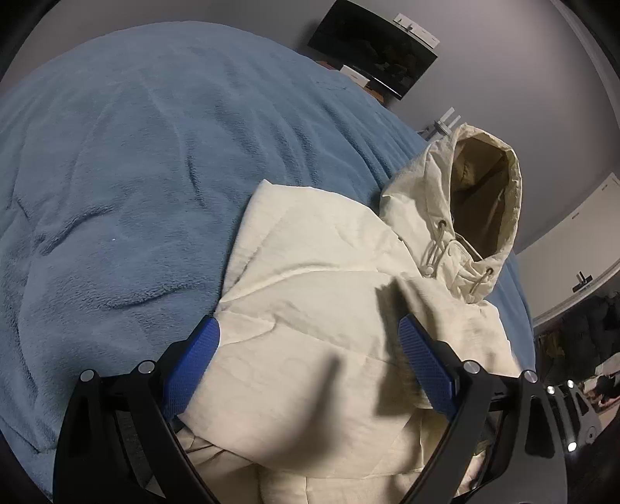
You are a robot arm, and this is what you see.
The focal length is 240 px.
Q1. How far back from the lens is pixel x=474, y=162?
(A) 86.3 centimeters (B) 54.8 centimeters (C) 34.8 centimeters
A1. C

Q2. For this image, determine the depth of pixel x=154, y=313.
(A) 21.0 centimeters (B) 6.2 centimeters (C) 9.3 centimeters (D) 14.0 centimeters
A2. D

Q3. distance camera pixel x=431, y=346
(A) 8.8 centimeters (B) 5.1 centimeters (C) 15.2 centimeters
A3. A

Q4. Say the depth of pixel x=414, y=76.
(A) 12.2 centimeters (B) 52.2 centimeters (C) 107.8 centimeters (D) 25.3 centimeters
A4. C

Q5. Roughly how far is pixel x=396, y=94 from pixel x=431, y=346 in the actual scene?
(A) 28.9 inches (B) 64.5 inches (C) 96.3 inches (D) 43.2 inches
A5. B

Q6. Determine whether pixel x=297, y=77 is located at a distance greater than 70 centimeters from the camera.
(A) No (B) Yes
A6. A

